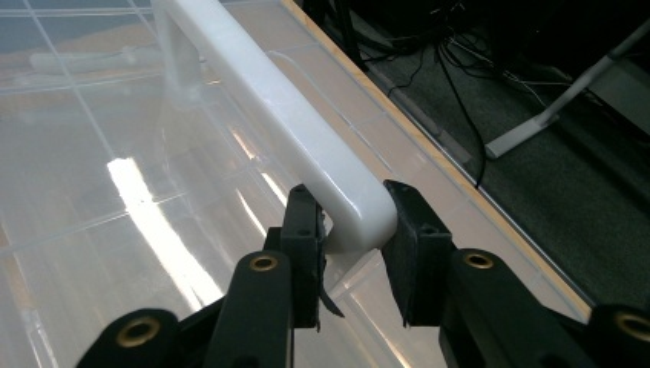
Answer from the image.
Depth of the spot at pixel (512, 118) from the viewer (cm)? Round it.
146 cm
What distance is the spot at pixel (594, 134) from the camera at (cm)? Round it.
151 cm
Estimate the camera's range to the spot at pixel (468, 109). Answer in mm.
1442 mm
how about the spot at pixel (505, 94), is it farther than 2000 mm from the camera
No
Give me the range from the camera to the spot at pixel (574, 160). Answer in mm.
1406 mm
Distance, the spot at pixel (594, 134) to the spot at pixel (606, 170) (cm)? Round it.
20 cm
